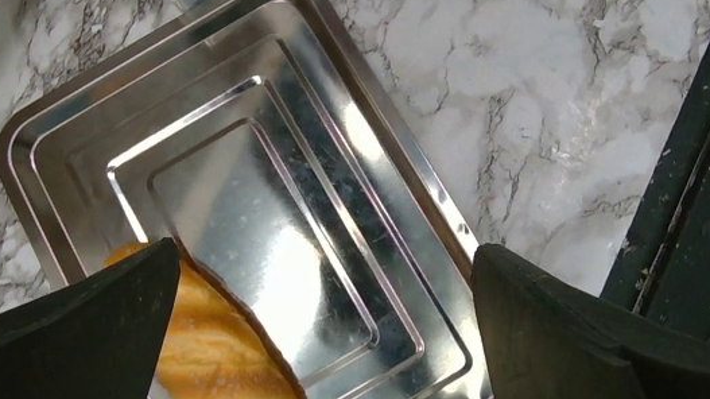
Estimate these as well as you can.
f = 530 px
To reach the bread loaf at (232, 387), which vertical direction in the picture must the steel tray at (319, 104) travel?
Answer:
Down.
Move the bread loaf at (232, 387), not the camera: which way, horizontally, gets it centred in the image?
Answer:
Right.
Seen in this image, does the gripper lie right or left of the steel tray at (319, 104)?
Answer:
Right.
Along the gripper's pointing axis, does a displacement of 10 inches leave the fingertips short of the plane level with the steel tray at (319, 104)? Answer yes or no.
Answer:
No.
